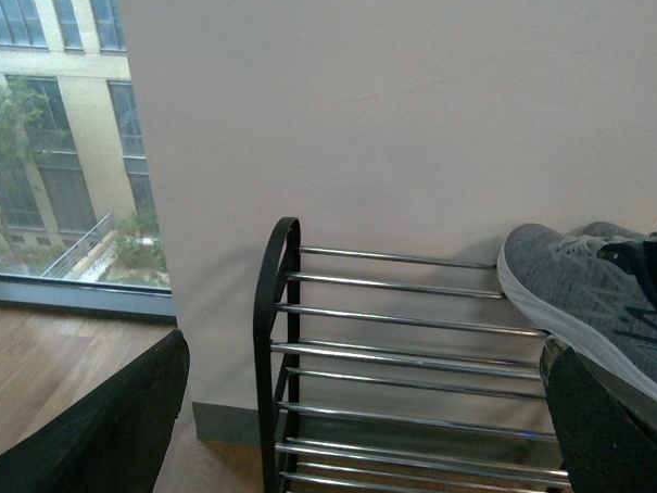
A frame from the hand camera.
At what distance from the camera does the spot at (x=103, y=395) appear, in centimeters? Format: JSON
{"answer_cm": 7}
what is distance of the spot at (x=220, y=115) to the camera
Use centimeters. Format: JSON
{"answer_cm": 52}
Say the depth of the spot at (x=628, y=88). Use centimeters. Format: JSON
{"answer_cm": 48}
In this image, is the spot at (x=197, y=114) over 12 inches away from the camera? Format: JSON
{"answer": true}
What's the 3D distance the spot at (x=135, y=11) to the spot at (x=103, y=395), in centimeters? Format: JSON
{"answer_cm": 51}
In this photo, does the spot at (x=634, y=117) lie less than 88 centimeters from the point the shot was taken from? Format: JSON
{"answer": true}
